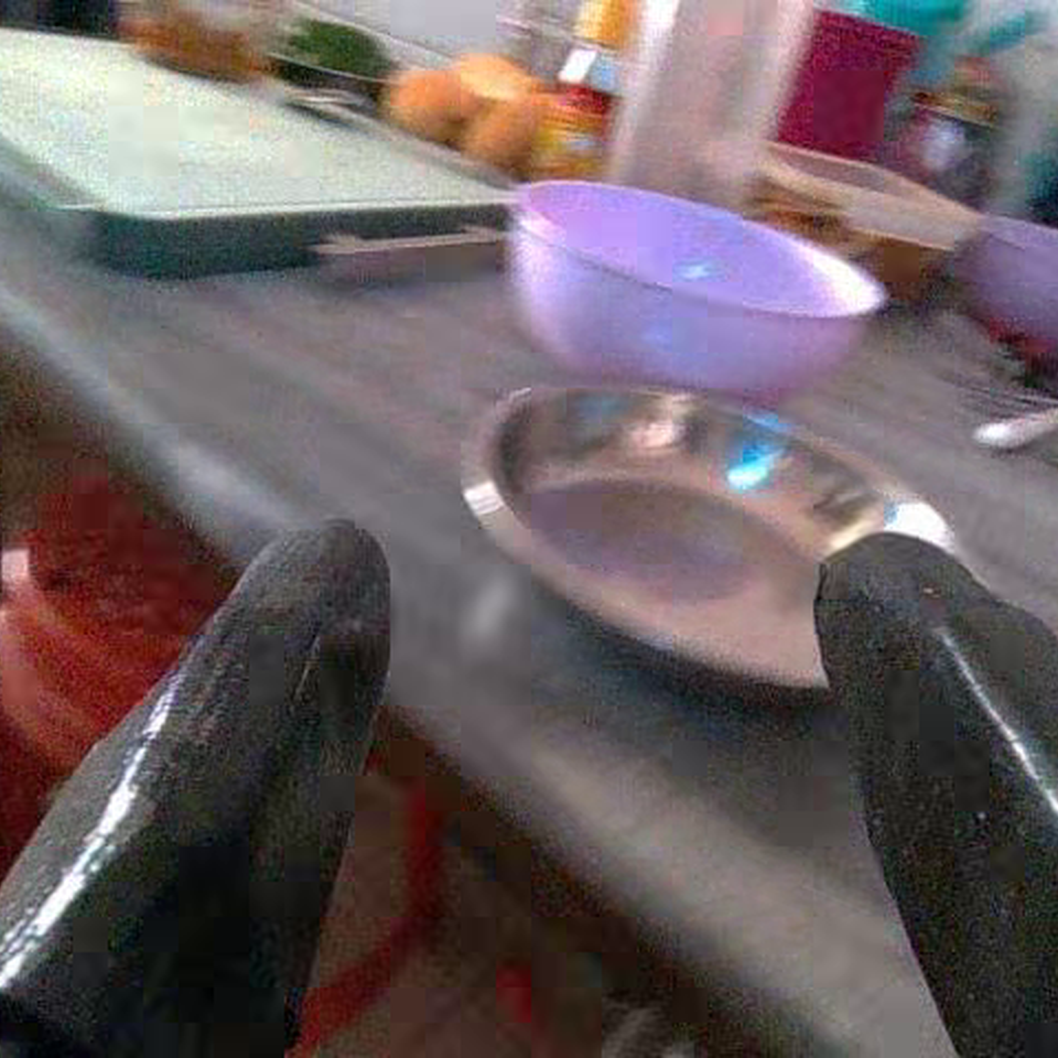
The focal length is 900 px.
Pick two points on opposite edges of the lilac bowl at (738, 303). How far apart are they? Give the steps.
True span ≈ 12.4 cm
Opposite edges: (512, 266), (864, 325)
Span in the image = √((864 - 512)² + (325 - 266)²) = 357 px
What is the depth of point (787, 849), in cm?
17.9
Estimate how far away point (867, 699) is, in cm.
8.6
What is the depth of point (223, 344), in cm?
31.8
